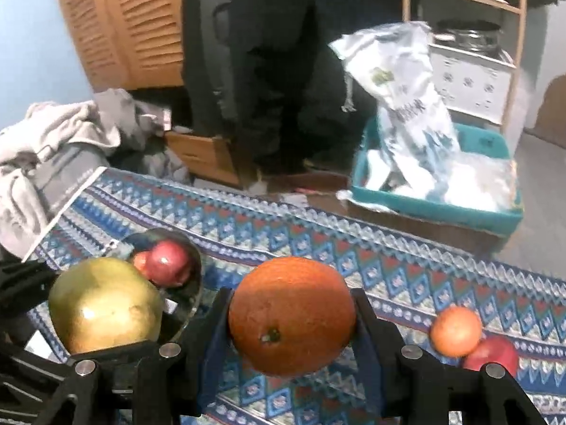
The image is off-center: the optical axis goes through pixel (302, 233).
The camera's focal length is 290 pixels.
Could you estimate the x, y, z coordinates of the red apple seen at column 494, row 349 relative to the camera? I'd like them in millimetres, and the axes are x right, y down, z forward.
(230, 143, 249)
